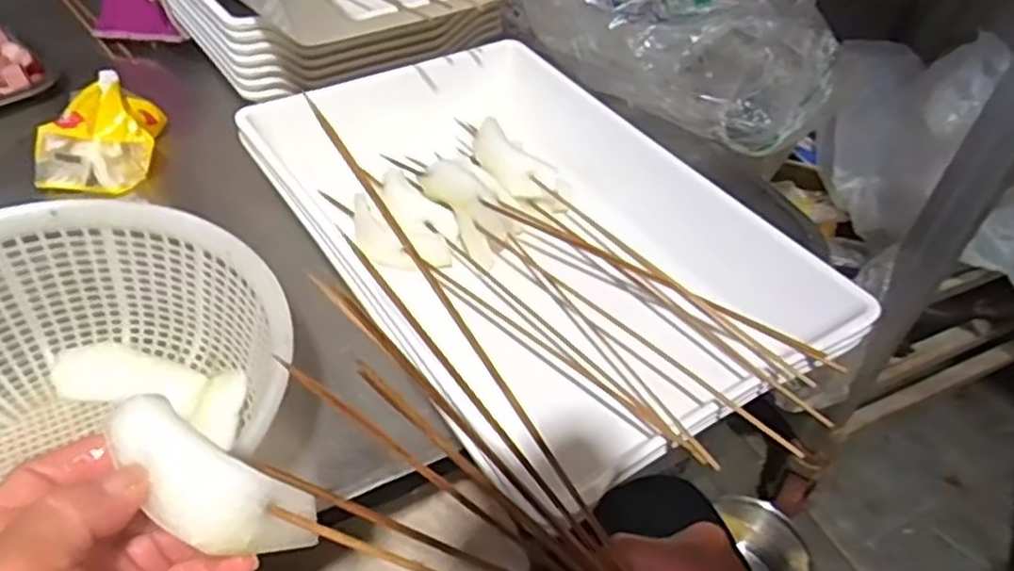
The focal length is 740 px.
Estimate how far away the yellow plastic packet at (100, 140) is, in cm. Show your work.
Opposite edges: (36, 128), (165, 128)
Real size ≈ 10.6 cm
Apparent size = 165 - 36 = 129 px
Depth = focal length · real size / apparent size = 740 · 10.6 / 129 = 60.8 cm
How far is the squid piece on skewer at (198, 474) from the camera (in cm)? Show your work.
Opposite edges: (111, 411), (314, 545)
Real size ≈ 8.7 cm
Apparent size = √((314 - 111)² + (545 - 411)²) = 243 px
Depth = focal length · real size / apparent size = 740 · 8.7 / 243 = 26.5 cm
